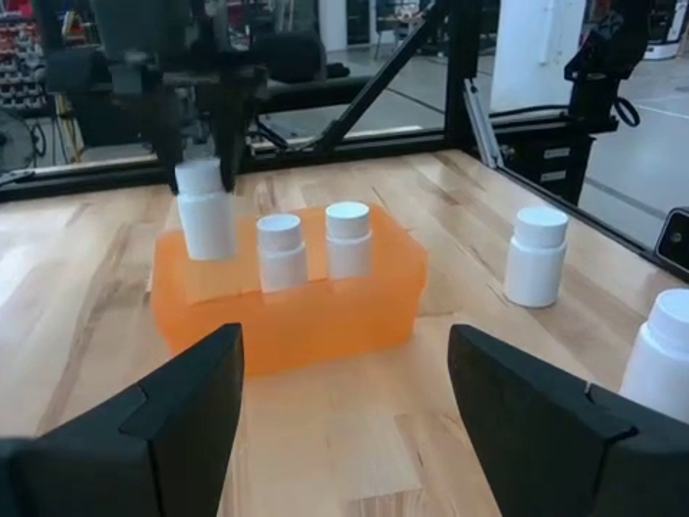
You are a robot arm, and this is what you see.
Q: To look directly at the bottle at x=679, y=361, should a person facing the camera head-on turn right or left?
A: left
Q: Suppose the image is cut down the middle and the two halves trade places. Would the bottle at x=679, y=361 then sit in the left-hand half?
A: yes
